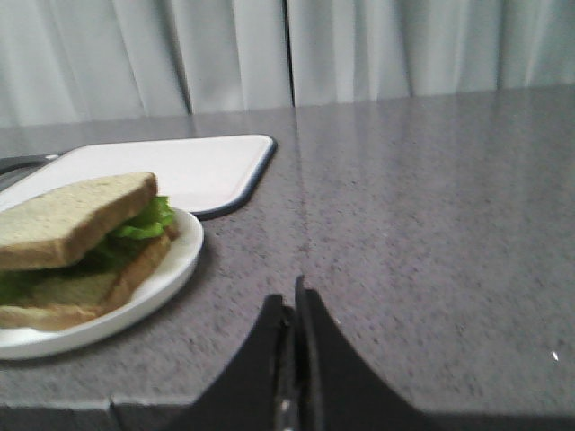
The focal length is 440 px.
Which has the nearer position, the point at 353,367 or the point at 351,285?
the point at 353,367

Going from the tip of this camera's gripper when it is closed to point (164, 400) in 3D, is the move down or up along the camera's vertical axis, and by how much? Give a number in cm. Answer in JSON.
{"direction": "down", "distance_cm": 6.8}

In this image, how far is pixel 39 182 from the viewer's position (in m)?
0.539

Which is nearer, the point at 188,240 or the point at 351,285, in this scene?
the point at 351,285

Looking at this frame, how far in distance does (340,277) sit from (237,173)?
223 millimetres

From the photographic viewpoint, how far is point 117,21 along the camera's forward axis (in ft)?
2.504

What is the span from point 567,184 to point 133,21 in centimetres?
68.3

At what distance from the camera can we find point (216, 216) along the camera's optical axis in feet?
1.350

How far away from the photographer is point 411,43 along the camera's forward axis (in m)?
0.718

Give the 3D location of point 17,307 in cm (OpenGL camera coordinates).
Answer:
(-16.9, -6.5, -28.3)

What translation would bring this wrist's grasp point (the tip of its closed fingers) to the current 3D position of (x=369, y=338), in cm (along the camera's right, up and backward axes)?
(4.5, -4.3, -13.3)

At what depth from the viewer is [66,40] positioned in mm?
784

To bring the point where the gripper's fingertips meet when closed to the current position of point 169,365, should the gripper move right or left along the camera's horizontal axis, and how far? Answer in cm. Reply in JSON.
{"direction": "left", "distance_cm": 6.8}

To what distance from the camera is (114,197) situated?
0.995 ft

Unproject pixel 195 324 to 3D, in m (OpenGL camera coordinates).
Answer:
(-0.056, -0.075, -0.278)

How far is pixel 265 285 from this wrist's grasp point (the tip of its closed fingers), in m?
0.193

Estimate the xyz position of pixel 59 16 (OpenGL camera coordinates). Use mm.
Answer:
(-386, 324, -766)

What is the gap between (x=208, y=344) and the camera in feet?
0.856

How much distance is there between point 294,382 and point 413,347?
15.9cm

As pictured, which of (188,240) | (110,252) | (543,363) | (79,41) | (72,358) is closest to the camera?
(543,363)

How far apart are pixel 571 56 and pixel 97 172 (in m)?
0.714

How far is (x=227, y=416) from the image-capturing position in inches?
2.53

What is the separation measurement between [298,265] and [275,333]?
0.235 metres

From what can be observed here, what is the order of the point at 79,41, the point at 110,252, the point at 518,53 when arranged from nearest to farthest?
the point at 110,252 → the point at 518,53 → the point at 79,41

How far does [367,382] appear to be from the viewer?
0.240 ft

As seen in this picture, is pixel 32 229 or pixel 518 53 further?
pixel 518 53

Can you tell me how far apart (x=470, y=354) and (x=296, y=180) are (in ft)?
0.894
